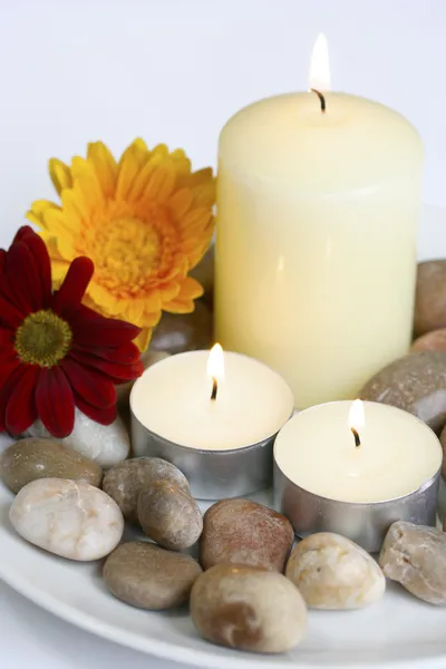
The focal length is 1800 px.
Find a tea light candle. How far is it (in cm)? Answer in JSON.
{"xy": [357, 469], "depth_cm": 42.2}
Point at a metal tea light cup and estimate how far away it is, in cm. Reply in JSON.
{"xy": [354, 513], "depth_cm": 41.1}
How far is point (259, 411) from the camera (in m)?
0.445
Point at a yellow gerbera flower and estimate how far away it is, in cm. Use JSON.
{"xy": [129, 229], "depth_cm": 48.7}
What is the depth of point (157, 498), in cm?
40.7
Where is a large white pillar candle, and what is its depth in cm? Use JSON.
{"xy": [318, 240], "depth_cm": 45.4}
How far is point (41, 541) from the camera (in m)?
0.407
